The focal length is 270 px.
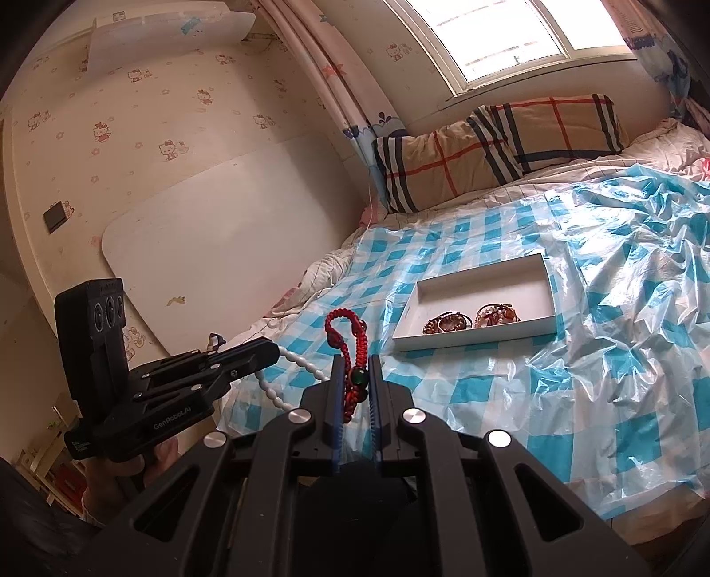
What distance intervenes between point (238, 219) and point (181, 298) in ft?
1.290

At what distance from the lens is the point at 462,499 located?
0.150 ft

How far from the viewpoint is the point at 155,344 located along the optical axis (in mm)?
696

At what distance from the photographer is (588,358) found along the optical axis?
0.249 m

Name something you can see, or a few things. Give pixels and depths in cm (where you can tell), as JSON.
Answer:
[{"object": "red braided cord bracelet", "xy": [351, 342]}, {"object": "white board", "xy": [213, 240], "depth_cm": 89.8}, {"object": "white shallow box", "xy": [546, 284]}]

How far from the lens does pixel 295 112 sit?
4.214 ft

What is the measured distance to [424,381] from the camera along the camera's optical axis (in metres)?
0.393

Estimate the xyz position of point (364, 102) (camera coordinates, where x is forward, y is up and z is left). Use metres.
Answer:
(1.105, 0.969, -0.042)

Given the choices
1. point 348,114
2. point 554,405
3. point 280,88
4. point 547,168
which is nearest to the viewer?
point 554,405

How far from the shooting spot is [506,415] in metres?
0.256

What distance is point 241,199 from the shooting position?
100.3 centimetres

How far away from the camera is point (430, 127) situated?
1114 mm

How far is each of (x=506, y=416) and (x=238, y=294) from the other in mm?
939

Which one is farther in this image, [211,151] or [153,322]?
[211,151]

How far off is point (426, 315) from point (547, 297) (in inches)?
9.83

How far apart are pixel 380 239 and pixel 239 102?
1.011 metres

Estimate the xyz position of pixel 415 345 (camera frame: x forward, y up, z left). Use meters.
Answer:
(0.475, -0.086, -0.104)

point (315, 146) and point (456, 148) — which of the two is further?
point (315, 146)
